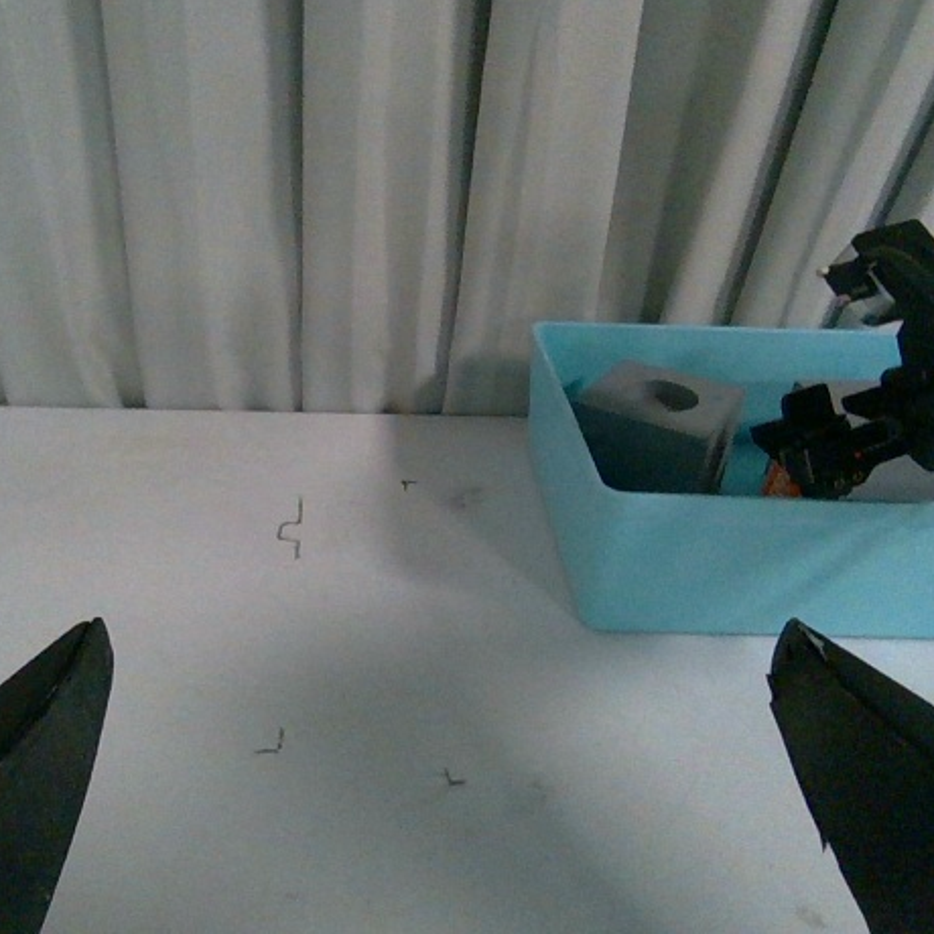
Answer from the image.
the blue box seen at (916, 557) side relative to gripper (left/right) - Right.
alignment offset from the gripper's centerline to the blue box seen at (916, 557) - 294mm to the right, 191mm down.
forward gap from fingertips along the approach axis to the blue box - 268mm.
